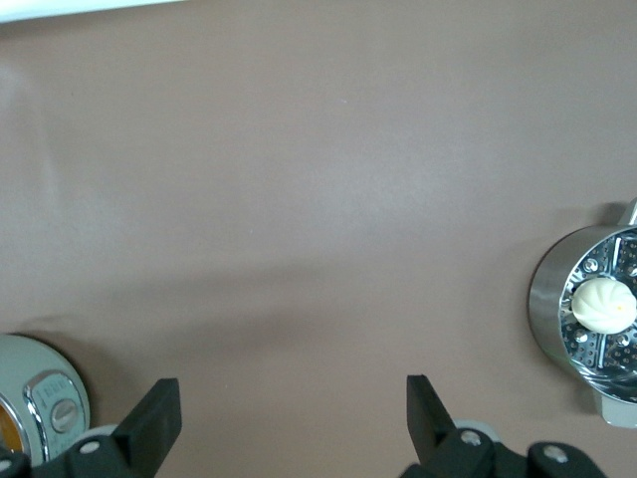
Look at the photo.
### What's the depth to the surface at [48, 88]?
574 millimetres

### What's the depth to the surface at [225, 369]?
588 millimetres

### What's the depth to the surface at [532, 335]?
572 millimetres

